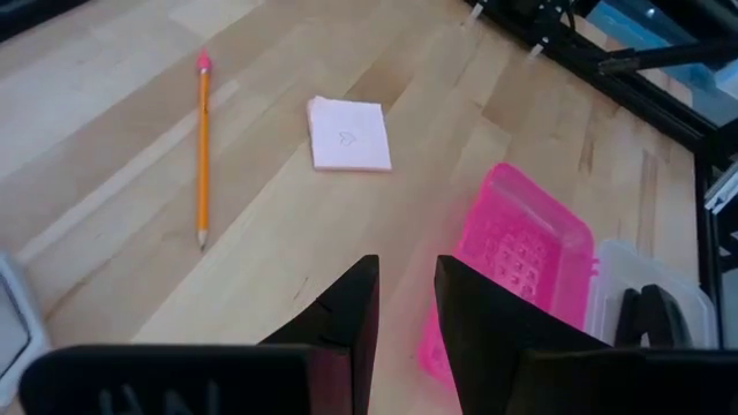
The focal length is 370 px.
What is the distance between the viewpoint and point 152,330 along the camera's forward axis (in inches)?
9.71

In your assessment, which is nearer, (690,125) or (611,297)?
(611,297)

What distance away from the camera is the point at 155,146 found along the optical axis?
1.000 ft

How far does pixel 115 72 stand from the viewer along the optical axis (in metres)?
0.324

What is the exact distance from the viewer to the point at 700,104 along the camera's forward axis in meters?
0.651

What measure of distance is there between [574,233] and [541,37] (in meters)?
0.332

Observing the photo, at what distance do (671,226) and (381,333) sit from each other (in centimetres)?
43.6

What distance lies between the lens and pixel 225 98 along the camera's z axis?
348mm

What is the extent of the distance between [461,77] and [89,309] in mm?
450

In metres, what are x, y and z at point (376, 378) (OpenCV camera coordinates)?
(0.003, 0.126, 0.279)

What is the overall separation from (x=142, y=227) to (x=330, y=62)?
0.848 ft

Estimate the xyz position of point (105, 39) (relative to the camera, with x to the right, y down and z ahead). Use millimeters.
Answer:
(-242, -156, 335)

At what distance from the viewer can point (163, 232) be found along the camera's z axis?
0.909 ft

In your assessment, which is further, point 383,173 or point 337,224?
point 383,173

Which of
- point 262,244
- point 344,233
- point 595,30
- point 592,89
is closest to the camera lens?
point 262,244

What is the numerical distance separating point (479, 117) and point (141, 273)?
38.7cm

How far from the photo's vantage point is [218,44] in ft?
1.232

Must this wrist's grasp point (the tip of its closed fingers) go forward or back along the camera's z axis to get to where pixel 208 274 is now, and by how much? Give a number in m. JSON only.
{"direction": "forward", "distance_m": 0.164}

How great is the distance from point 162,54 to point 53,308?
0.778 feet

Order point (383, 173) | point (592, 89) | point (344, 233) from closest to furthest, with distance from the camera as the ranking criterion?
point (344, 233) < point (383, 173) < point (592, 89)

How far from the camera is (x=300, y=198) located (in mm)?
327

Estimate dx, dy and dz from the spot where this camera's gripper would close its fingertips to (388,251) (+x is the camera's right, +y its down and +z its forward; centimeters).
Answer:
(0.4, 1.7, 22.1)

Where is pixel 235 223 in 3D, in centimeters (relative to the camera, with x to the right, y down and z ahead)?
(-10.9, 0.9, 29.8)

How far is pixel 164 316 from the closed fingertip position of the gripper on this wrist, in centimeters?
21.5

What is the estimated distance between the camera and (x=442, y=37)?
0.508 meters

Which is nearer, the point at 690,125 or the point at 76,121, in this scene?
the point at 76,121

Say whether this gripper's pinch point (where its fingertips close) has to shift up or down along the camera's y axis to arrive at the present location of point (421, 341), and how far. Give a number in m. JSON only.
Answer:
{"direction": "down", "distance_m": 0.087}
